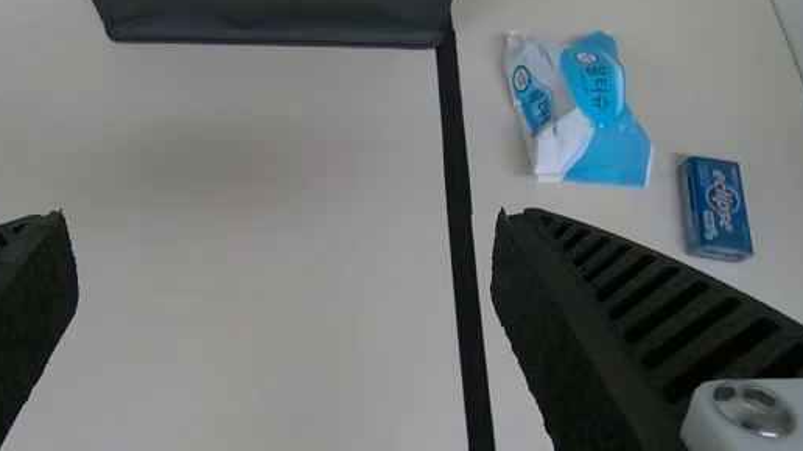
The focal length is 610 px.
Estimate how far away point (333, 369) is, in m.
0.418
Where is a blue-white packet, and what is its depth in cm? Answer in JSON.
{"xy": [582, 114], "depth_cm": 44.0}
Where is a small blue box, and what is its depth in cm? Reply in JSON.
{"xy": [713, 209], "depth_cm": 45.5}
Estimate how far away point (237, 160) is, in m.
0.485
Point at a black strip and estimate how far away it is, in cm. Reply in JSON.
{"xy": [464, 254], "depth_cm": 45.6}
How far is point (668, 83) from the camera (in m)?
0.528
